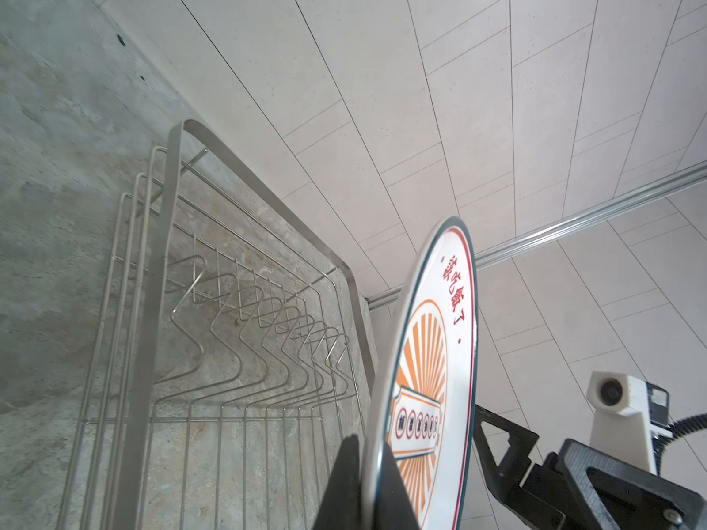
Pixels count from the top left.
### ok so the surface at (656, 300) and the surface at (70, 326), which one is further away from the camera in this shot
the surface at (656, 300)

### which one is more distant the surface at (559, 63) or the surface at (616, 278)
the surface at (616, 278)

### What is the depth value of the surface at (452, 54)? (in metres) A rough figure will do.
0.46 m

